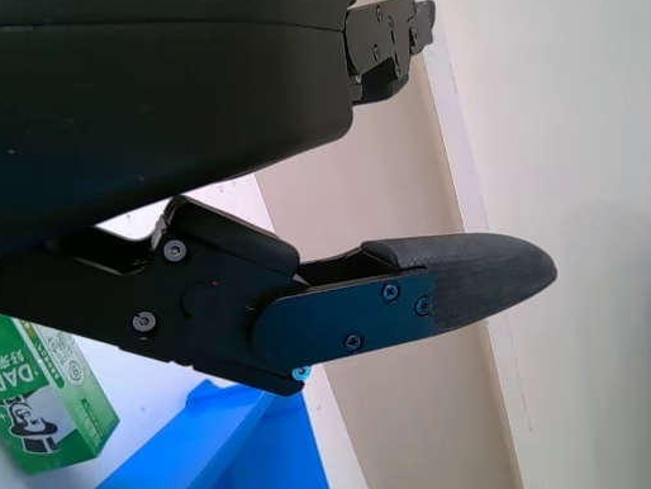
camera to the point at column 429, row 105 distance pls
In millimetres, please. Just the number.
568
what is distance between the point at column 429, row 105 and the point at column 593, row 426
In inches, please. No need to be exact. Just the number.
24
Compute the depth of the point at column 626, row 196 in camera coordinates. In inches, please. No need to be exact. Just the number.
27
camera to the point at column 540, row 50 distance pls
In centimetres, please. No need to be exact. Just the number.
61
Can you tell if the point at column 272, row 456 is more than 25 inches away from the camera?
No.
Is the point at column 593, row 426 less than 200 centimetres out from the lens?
Yes.
